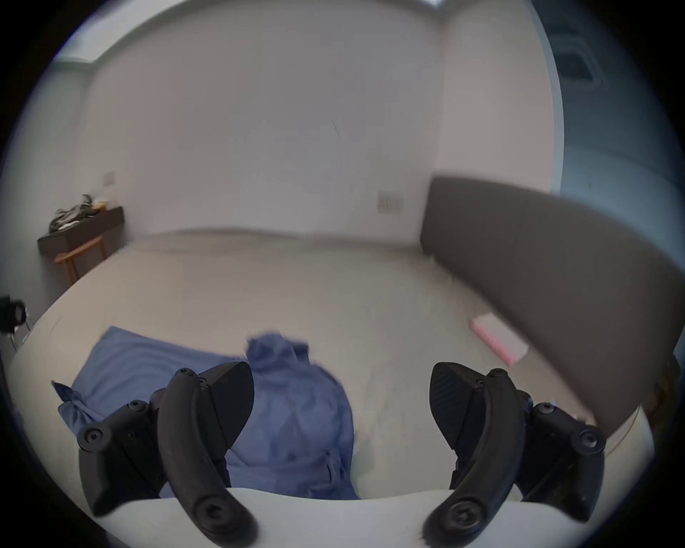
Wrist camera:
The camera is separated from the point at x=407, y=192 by 1.211 metres.
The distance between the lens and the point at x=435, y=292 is 0.776 metres.
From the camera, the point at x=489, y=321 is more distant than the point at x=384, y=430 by 0.325 metres.
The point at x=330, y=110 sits 0.918 metres from the camera.
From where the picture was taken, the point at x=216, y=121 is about 0.817 metres away.
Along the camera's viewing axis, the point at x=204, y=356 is 0.366 metres out.
